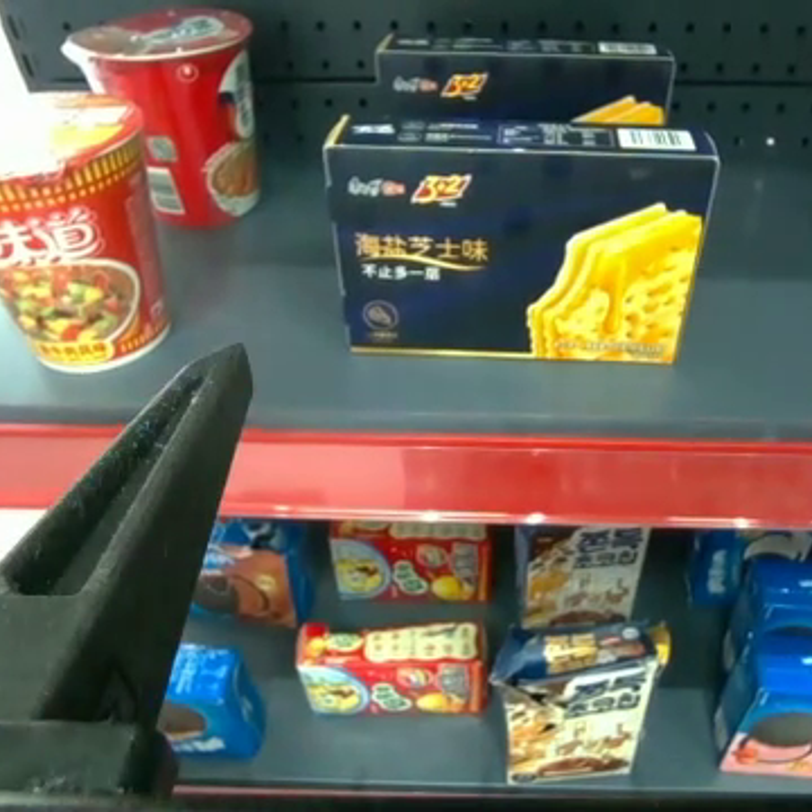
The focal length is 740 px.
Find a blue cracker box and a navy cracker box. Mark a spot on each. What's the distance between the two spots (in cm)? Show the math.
Blue cracker box: pixel (215, 718), depth ≈ 56.3 cm
Navy cracker box: pixel (519, 226), depth ≈ 30.1 cm
Gap in the image plane ≈ 38.0 cm
Depth gap = 56.3 - 30.1 = 26.2 cm
Distance = √(gap in the image plane² + depth gap²) = √(38.0² + 26.2²) = 46.2 cm
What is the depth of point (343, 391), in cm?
32.6
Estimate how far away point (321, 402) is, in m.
0.32
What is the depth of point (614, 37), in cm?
48.3
